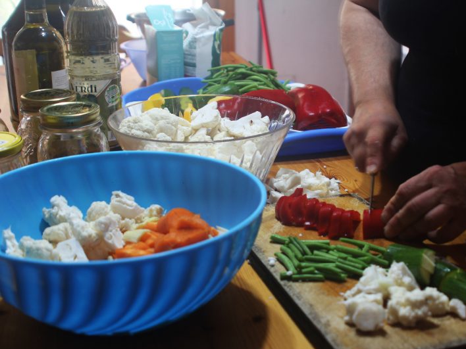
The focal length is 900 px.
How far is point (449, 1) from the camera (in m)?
1.203
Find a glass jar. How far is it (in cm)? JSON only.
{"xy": [33, 117], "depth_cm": 116.4}
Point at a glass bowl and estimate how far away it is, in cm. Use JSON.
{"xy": [222, 148], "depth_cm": 116.4}
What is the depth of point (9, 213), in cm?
96.9
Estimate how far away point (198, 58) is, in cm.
181.6
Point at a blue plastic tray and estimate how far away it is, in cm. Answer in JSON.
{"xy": [291, 138], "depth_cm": 140.1}
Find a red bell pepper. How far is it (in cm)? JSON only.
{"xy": [251, 106], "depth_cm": 134.6}
